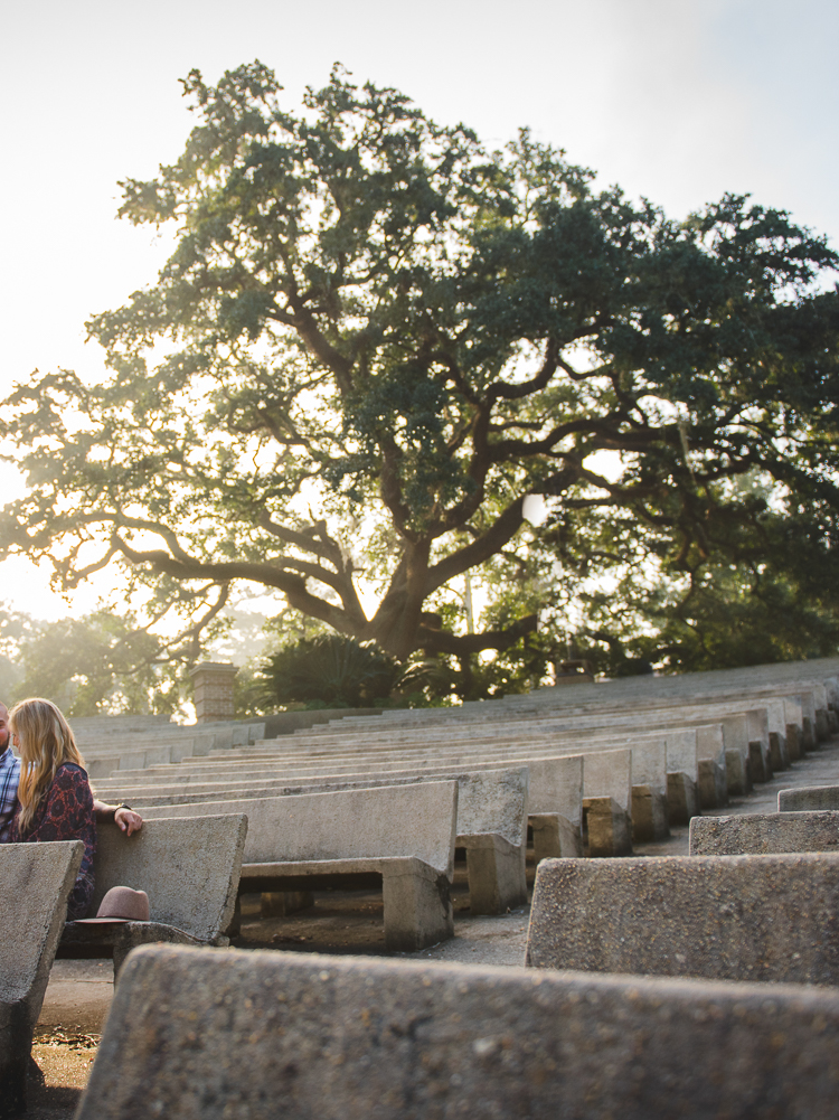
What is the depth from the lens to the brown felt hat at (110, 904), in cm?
310.5
